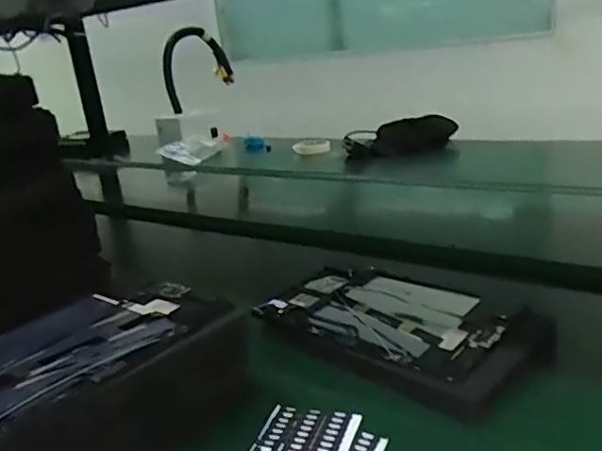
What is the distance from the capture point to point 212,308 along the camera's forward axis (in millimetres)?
440

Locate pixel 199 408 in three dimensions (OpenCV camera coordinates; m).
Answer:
(-0.078, 0.140, 0.432)

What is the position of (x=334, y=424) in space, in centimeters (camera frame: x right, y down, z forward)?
(2.6, 15.2, 43.2)

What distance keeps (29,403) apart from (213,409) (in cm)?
13.8

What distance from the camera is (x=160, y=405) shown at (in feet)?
1.326

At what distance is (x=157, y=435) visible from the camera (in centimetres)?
40.7

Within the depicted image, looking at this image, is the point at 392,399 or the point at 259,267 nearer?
the point at 392,399

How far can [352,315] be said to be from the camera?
0.574 meters

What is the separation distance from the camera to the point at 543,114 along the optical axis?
8.330 ft

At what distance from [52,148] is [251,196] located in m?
1.377

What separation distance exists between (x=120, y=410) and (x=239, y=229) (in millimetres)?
489

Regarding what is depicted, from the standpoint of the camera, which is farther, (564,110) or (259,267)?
(564,110)

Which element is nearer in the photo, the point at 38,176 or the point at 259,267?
the point at 38,176

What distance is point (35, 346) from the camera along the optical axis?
427mm

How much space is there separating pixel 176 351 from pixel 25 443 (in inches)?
4.38

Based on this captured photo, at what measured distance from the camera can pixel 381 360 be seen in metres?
0.495

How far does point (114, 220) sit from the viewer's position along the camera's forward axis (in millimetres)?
1911

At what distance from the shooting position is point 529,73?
2491 millimetres

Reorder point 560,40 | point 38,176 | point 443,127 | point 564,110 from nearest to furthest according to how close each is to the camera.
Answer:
point 38,176, point 443,127, point 560,40, point 564,110

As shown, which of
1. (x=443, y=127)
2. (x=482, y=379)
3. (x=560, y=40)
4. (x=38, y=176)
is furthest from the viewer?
(x=560, y=40)

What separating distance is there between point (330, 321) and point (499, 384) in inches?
6.92

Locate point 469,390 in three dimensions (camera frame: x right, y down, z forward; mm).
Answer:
(133, 130, 448)

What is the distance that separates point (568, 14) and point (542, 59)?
297mm
